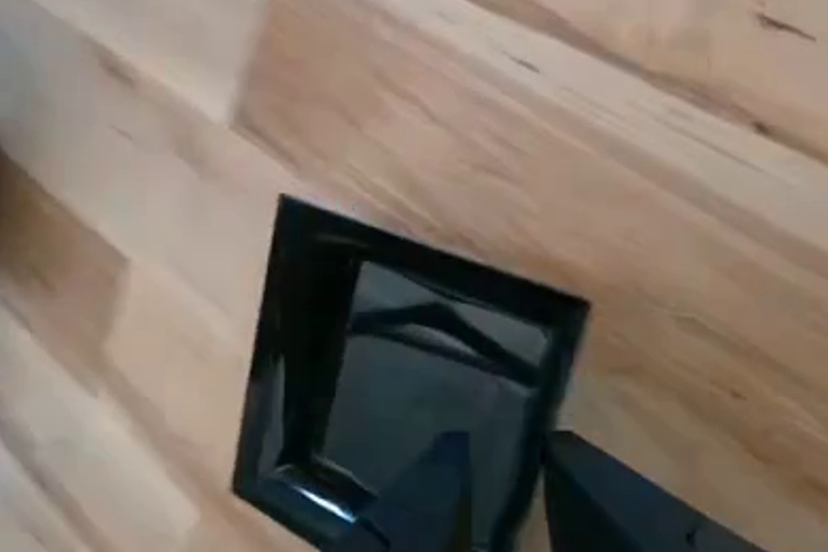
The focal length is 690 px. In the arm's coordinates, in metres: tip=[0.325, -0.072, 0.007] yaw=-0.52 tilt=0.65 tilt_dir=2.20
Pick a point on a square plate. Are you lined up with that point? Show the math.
Square plate: pixel (404, 434)
Where the gripper would land if lowered vertically: (557, 437)
Gap right in the picture ≈ -0.028 m
Gap up in the picture ≈ -0.002 m
Picture right, in the arm's axes = (cos(yaw), sin(yaw)) = (cos(-0.52), sin(-0.52)) = (0.868, -0.497)
Picture up, in the arm's axes = (-sin(yaw), cos(yaw)) = (0.497, 0.868)
Move = gap right · picture right + gap up · picture up = -0.028 · (0.868, -0.497) + (-0.002) · (0.497, 0.868) = (-0.025, 0.012) m
New position = tip + move = (0.325, -0.072) + (-0.025, 0.012) = (0.300, -0.060) m
Distance to move = √((-0.025)² + 0.012²) = 0.028 m
Lined up (within 0.02 m)? 0.028 ≥ 0.02, so no
